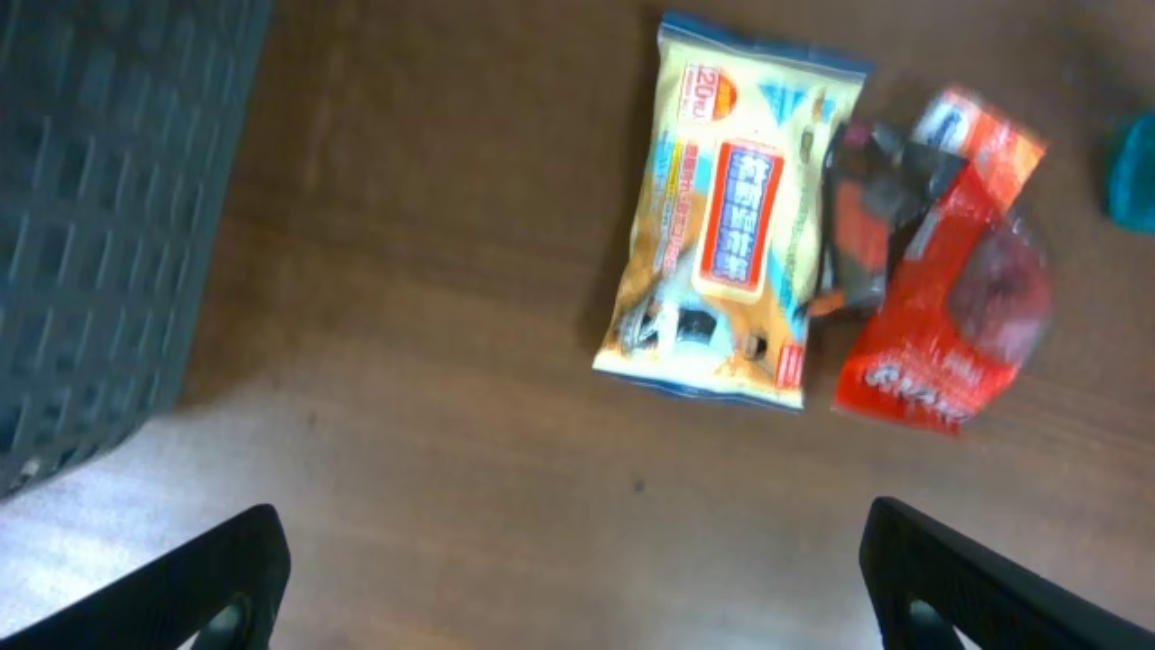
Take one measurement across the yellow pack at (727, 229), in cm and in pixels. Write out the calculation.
Actual span: about 22.6 cm
Endpoints: (694, 395), (766, 43)
Span in the image = sqrt((766 - 694)^2 + (395 - 43)^2) = 359 px
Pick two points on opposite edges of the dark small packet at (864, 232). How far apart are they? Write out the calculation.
Actual span: about 12.3 cm
Endpoints: (829, 315), (904, 138)
Span in the image = sqrt((904 - 829)^2 + (315 - 138)^2) = 192 px
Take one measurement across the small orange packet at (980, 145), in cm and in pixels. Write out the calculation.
Actual span: about 7.7 cm
Endpoints: (928, 110), (1028, 178)
Span in the image = sqrt((1028 - 928)^2 + (178 - 110)^2) = 121 px
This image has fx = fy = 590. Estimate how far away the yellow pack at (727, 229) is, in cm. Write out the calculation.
Depth = focal length * actual span / span in the image = 590 * 22.6 / 359 = 37.1 cm
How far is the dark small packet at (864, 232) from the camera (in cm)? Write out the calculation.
Depth = focal length * actual span / span in the image = 590 * 12.3 / 192 = 37.8 cm
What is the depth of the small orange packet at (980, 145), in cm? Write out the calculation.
Depth = focal length * actual span / span in the image = 590 * 7.7 / 121 = 37.5 cm
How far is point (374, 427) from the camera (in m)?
0.38
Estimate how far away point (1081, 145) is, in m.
0.40
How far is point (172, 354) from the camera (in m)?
0.35
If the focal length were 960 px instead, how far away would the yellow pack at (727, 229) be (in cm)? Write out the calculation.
Depth = focal length * actual span / span in the image = 960 * 22.6 / 359 = 60.4 cm
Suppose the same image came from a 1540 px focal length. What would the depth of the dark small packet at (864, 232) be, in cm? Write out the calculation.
Depth = focal length * actual span / span in the image = 1540 * 12.3 / 192 = 98.7 cm
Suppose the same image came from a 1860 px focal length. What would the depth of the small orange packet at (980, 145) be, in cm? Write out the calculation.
Depth = focal length * actual span / span in the image = 1860 * 7.7 / 121 = 118.4 cm
